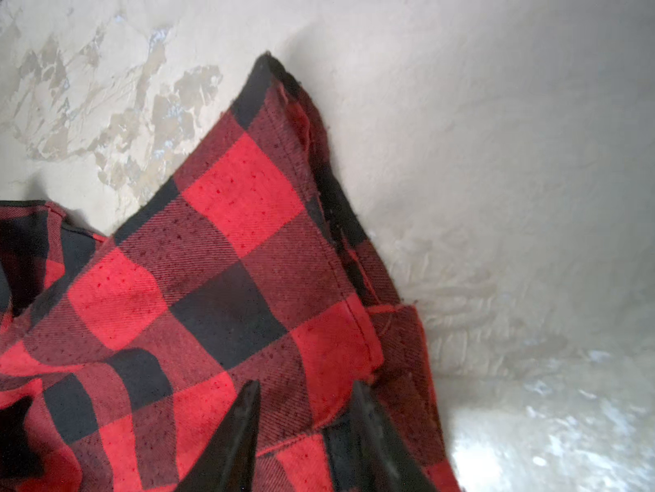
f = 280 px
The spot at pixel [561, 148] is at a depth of 4.0 inches.
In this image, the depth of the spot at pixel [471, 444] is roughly 4.5 inches.
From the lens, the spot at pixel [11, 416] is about 7.2 inches away.
